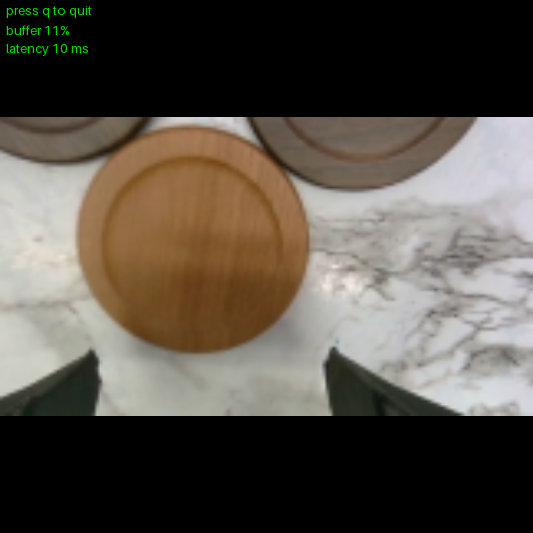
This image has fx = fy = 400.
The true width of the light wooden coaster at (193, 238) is nine centimetres.
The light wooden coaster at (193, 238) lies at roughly fifteen centimetres from the camera.
